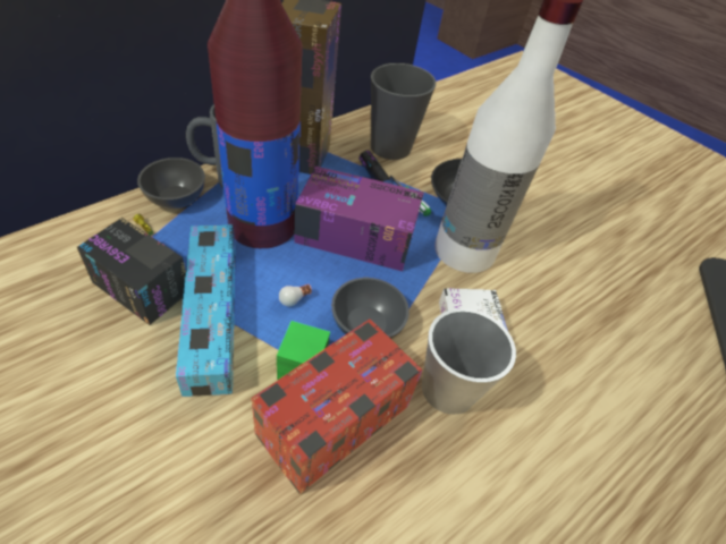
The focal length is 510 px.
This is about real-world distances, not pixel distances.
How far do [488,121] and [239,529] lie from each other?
1.399 ft

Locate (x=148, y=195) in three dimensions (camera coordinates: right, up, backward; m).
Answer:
(-0.264, 0.094, -0.604)

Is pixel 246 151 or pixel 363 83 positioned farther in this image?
pixel 363 83

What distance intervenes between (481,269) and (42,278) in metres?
0.511

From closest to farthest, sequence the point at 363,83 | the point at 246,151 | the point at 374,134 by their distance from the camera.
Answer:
1. the point at 246,151
2. the point at 374,134
3. the point at 363,83

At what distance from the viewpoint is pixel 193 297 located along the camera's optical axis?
0.506m

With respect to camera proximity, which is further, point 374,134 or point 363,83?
point 363,83

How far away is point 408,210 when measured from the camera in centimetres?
59.4

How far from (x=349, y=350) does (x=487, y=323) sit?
13.2cm

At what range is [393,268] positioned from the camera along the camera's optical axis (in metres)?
0.616

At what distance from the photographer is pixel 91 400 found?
0.464 metres

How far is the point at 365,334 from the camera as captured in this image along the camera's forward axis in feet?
1.517

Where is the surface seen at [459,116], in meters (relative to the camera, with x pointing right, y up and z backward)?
(0.160, 0.260, -0.865)

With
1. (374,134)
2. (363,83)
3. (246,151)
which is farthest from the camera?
(363,83)

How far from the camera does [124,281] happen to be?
48.5 centimetres

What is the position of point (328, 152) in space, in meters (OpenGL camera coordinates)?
(-0.052, 0.179, -0.759)

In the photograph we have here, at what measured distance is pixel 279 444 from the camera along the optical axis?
40.7 centimetres

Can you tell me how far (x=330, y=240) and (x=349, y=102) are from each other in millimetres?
741

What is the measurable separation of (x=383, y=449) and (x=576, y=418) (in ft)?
0.643

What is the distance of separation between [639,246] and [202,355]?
570 millimetres

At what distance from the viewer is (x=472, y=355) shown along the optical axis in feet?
1.680

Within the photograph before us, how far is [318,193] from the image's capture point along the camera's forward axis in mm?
596

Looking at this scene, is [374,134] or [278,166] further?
[374,134]
